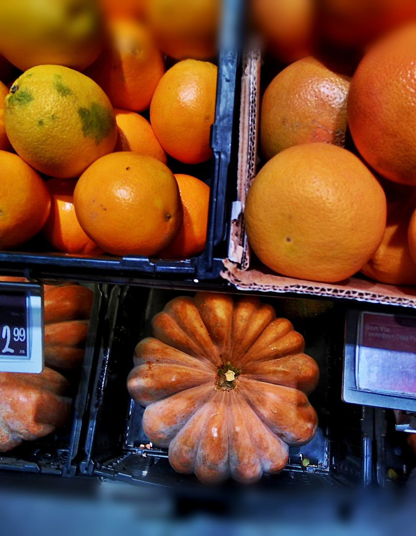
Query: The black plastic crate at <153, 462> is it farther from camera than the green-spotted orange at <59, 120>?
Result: Yes
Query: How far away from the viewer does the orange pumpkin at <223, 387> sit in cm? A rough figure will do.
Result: 52 cm
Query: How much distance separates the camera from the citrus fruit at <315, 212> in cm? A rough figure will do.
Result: 38 cm
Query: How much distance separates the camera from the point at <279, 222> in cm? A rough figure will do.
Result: 39 cm
